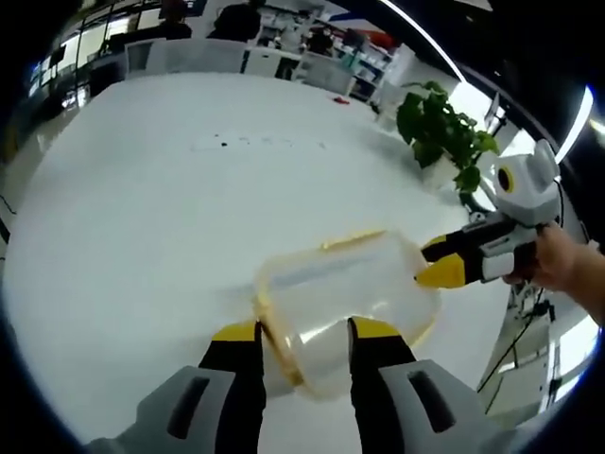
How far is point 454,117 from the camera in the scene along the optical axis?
1.243 ft

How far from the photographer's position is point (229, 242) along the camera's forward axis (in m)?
0.20

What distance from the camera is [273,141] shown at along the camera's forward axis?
351 millimetres

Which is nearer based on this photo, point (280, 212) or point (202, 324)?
point (202, 324)

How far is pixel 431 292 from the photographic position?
0.19 m

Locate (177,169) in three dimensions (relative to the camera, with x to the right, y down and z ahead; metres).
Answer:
(-0.183, -0.082, 0.232)

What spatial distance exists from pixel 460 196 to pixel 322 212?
676mm

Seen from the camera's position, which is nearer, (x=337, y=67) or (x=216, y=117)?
(x=216, y=117)

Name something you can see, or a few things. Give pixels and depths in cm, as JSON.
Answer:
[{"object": "leafy green potted plant", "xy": [440, 137], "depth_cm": 41.2}, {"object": "big white table", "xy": [160, 198], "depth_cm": 19.7}]

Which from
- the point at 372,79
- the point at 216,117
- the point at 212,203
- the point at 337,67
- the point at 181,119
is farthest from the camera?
the point at 372,79

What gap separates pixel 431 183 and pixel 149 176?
65.1 centimetres

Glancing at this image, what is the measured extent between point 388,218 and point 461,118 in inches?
16.57

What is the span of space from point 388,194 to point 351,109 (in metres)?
0.55

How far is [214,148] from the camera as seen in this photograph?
282 millimetres

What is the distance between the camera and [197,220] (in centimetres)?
20.3

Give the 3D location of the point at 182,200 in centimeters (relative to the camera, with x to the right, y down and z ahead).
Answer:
(-15.1, -3.3, 20.9)

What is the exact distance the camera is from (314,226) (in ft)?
0.86

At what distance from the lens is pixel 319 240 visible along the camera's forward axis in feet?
0.82
